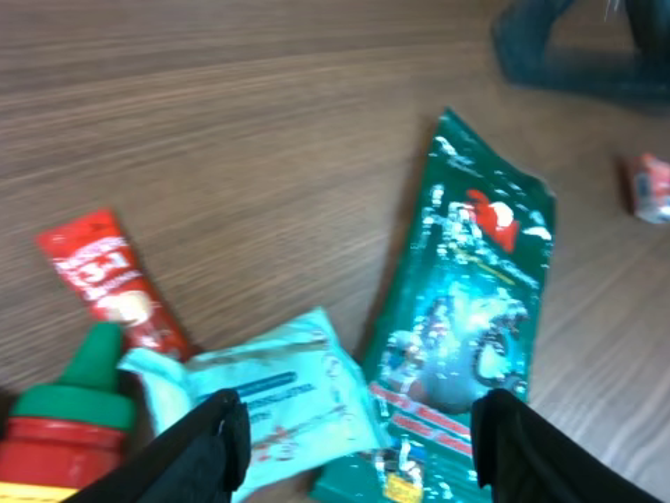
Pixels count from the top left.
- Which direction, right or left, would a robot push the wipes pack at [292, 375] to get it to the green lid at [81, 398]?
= left
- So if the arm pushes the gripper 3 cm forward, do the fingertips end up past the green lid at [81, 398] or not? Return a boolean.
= False
